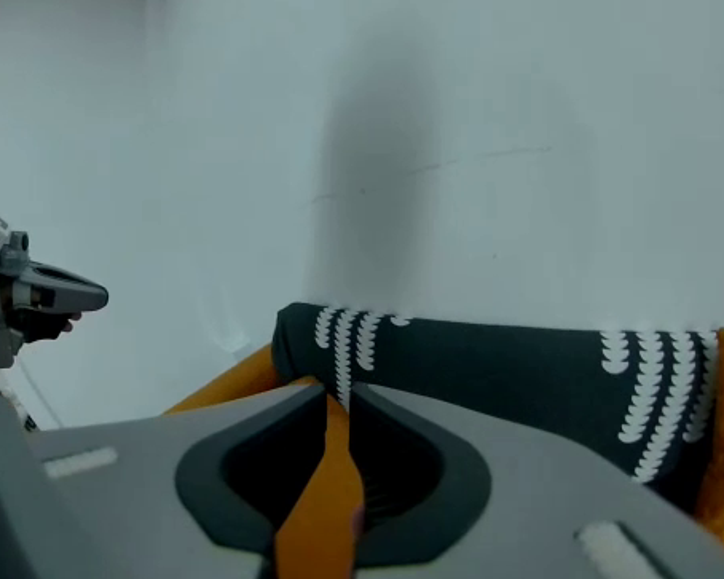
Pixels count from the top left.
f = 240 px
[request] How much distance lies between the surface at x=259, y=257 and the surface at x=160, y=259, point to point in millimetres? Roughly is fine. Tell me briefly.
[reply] Looks like 593 millimetres.
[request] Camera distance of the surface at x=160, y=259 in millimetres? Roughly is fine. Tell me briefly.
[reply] 874 millimetres from the camera.
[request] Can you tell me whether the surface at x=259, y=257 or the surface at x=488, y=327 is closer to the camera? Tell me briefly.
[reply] Should be the surface at x=488, y=327.
